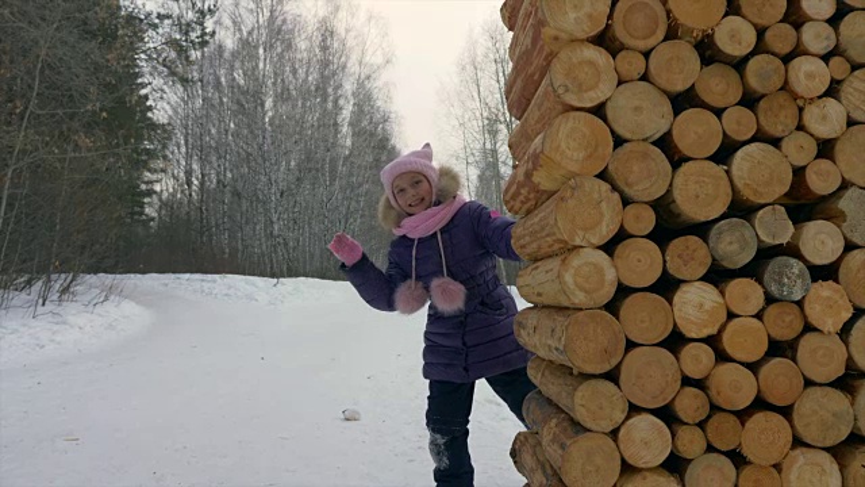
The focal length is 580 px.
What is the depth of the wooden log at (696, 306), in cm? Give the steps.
Endpoints: (699, 281), (699, 338)
Real size ~ 16.0 cm
Size in pixels = 338 - 281 = 57 px
Depth = focal length * real size / size in pixels = 580 * 16.0 / 57 = 162.8 cm
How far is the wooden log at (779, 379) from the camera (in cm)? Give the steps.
Endpoints: (756, 381), (804, 381)
Real size ~ 13.2 cm
Size in pixels = 804 - 756 = 48 px
Depth = focal length * real size / size in pixels = 580 * 13.2 / 48 = 159.5 cm
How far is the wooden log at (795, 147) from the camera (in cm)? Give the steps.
Endpoints: (789, 134), (810, 162)
Real size ~ 10.1 cm
Size in pixels = sqrt((810 - 789)**2 + (162 - 134)**2) = 35 px
Depth = focal length * real size / size in pixels = 580 * 10.1 / 35 = 167.4 cm
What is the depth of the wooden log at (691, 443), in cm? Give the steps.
Endpoints: (689, 424), (689, 459)
Real size ~ 9.6 cm
Size in pixels = 459 - 424 = 35 px
Depth = focal length * real size / size in pixels = 580 * 9.6 / 35 = 159.1 cm
